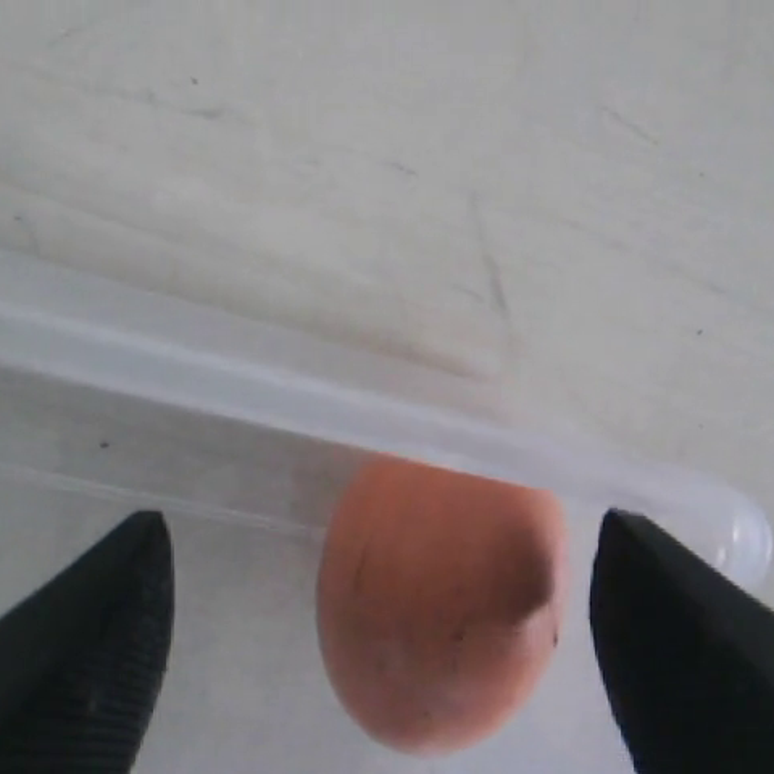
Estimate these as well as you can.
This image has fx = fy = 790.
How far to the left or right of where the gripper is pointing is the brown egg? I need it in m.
Right: 0.007m.
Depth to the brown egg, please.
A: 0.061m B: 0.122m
B: 0.122m
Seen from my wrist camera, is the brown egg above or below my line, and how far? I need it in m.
Down: 0.006m.
